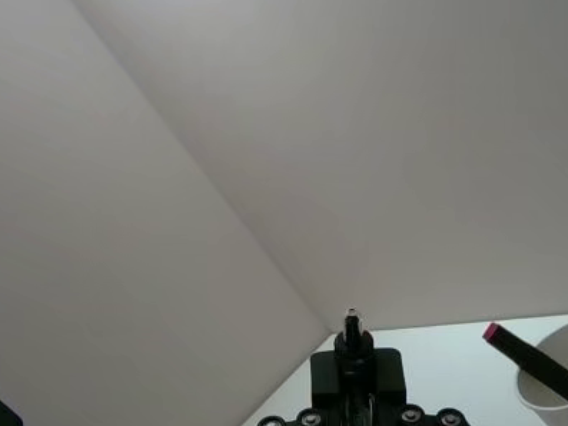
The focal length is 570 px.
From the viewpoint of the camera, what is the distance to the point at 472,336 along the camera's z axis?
0.710 meters

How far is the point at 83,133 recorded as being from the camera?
0.959 metres

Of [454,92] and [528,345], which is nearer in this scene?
[528,345]

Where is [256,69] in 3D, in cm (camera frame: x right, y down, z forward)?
(-3.5, -19.1, 75.1)

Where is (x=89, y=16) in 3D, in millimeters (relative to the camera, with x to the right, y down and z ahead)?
(-344, -351, 1030)

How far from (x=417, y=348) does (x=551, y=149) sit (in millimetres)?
389

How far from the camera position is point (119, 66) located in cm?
100.5

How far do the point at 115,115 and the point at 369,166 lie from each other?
496mm

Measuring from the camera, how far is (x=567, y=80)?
0.445 m

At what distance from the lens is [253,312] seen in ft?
3.392

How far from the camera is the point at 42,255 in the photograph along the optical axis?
2.965 ft

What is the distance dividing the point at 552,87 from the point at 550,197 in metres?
0.122

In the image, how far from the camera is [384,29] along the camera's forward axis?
55.6 cm

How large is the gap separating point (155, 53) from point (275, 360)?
1.872 feet

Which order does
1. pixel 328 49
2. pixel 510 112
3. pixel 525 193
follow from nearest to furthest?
pixel 510 112, pixel 525 193, pixel 328 49

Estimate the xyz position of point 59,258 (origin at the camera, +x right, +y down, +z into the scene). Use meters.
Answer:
(-0.346, 0.069, 0.913)

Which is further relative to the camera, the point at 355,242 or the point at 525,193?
the point at 355,242

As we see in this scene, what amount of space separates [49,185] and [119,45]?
0.277 meters

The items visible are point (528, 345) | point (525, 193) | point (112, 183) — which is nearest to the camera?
point (528, 345)

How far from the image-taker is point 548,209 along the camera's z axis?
1.770 feet

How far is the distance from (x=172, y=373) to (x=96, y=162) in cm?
37.1

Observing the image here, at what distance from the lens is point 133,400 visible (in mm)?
925

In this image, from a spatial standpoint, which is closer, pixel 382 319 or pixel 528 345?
pixel 528 345
